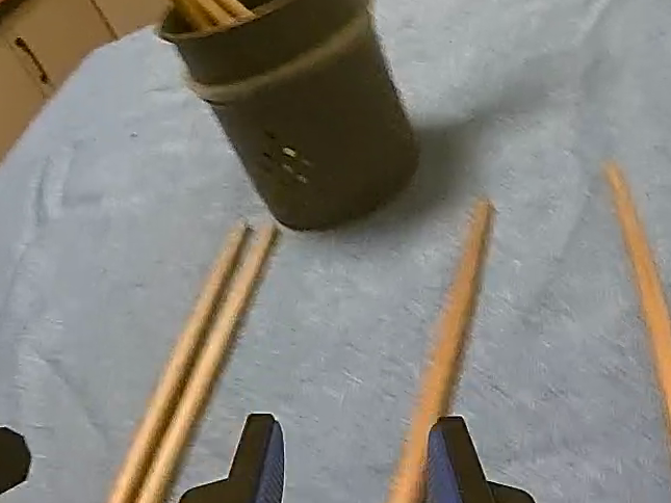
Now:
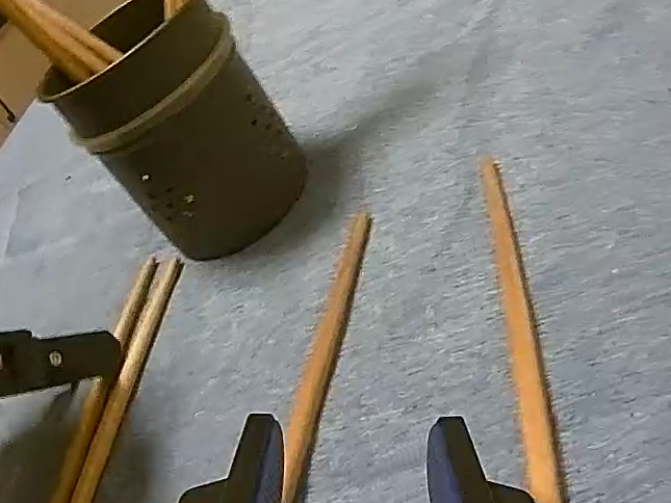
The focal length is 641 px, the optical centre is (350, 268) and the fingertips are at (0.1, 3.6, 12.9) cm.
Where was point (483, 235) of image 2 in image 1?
[612, 234]
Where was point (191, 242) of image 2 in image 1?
[297, 210]
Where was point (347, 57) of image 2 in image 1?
[451, 49]
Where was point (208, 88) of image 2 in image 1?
[346, 53]
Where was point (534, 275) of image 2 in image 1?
[667, 277]
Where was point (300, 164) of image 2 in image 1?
[412, 146]
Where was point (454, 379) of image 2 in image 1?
[592, 368]
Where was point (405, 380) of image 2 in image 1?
[541, 366]
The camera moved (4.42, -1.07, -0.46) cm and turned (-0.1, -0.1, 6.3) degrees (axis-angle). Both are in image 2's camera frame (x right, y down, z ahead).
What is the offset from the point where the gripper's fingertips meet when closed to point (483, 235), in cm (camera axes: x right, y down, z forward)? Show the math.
Same point in image 1: (612, 234)
Lens distortion: too large to triangulate
Depth ≈ 21.5 cm
Right of the camera = (x − centre x) × depth ÷ focal length = (483 − 350) × 21.5 ÷ 641 = 4.5 cm
Down from the camera = (y − centre y) × depth ÷ focal length = (235 − 268) × 21.5 ÷ 641 = -1.1 cm
From the fingertips = (right, down, depth) − fingertips = (4.5, -1.1, 21.5) − (0.1, 3.6, 12.9) = (4.4, -4.7, 8.6) cm
Would the fingertips close on that exact spot? no
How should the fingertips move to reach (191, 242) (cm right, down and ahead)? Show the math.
Same point in image 1: (297, 210)
Lens distortion: small
Corrected for the turn = (297, 210) rotated by (0.1, 0.1, -6.3) degrees = (292, 215)
Disparity in x = 292 − 191 = 101 px
Pixels from centre = 292 − 350 = -58 px
Depth = (focal length × move right − pixels from centre × move ahead) ÷ disparity = (641 × 4.42 − (-58) × (-0.46)) ÷ 101 = (2833.22 − 26.68) ÷ 101 = 2806.54 ÷ 101 = 27.8 cm
Right of the camera = (x − centre x) × depth ÷ focal length = (191 − 350) × 27.8 ÷ 641 = -6.9 cm
Down from the camera = (y − centre y) × depth ÷ focal length = (242 − 268) × 27.8 ÷ 641 = -1.1 cm
From the fingertips = (right, down, depth) − fingertips = (-6.9, -1.1, 27.8) − (0.1, 3.6, 12.9) = (-7.0, -4.7, 14.9) cm
Would the fingertips close on that exact spot? no
